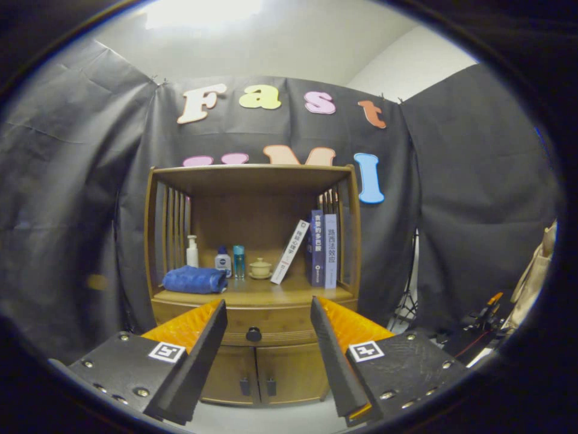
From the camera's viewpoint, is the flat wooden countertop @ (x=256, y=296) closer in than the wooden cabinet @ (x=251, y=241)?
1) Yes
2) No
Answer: 1) Yes
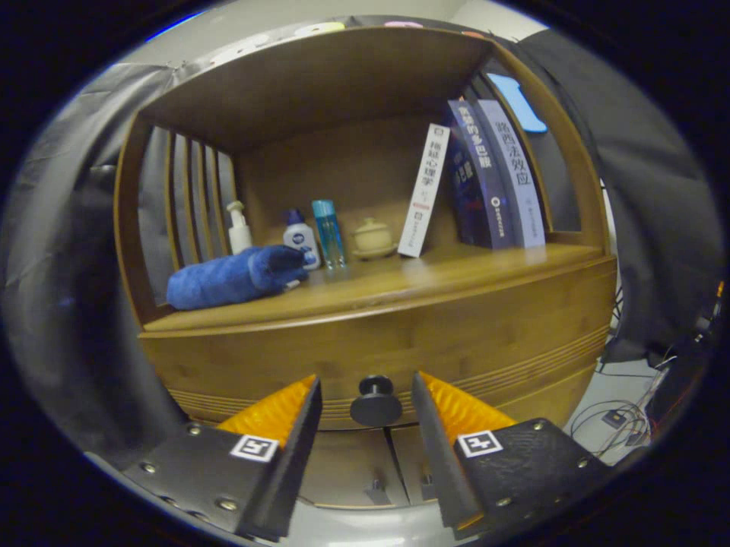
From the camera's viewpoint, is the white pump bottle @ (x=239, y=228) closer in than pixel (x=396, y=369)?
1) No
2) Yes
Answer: 1) No
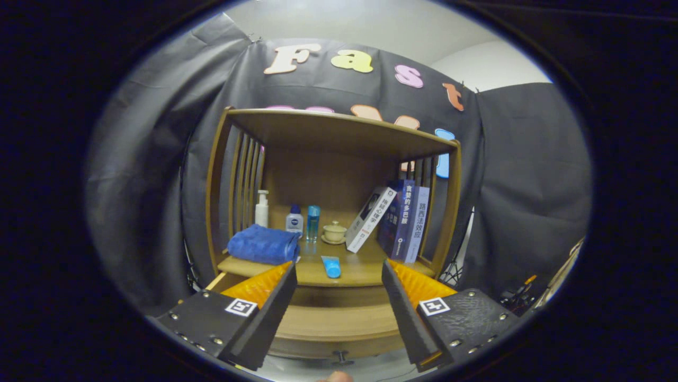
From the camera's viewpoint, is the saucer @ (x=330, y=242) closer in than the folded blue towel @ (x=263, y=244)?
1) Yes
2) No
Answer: 2) No
